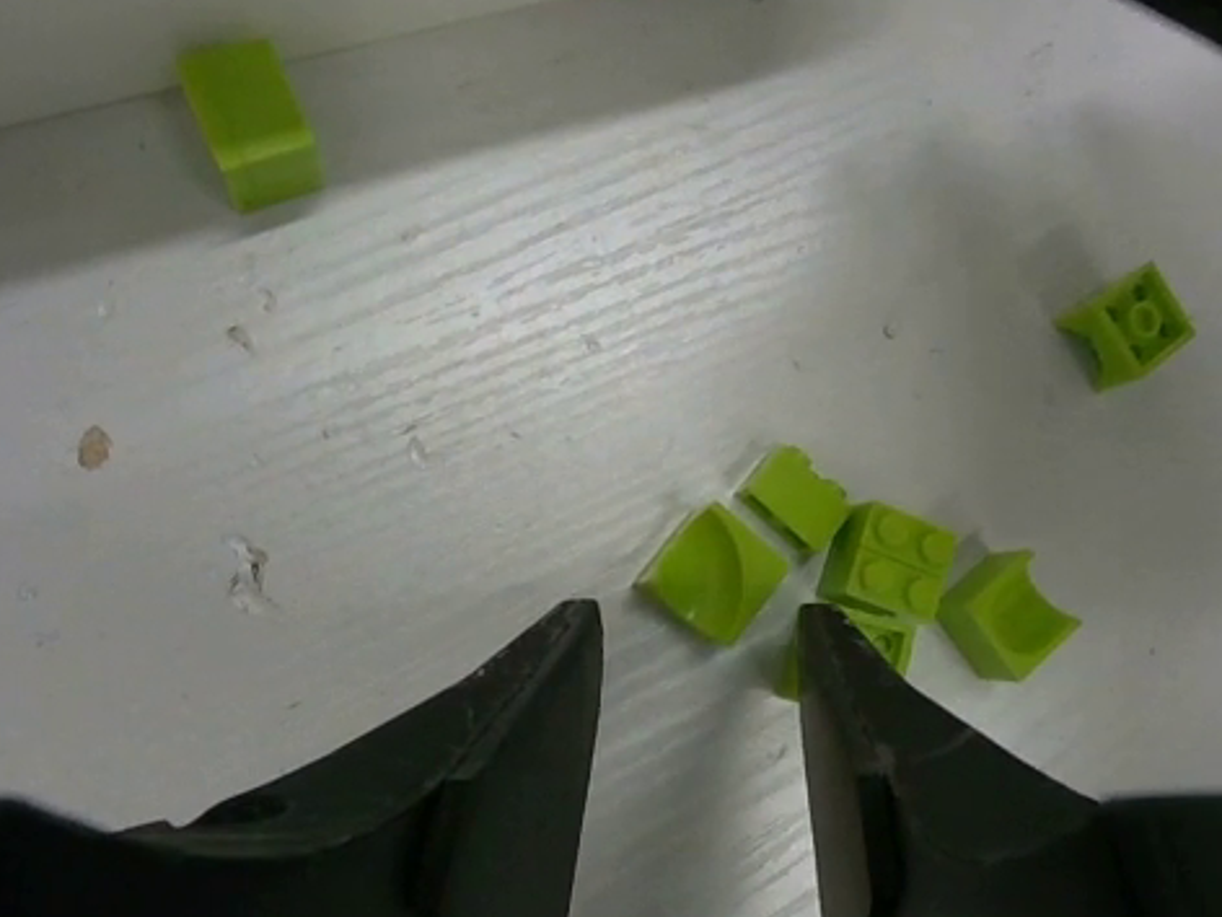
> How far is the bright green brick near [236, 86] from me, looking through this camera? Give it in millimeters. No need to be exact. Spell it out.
One hundred thirty-four millimetres.
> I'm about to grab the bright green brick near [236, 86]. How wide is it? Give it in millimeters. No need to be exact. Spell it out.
Thirteen millimetres.
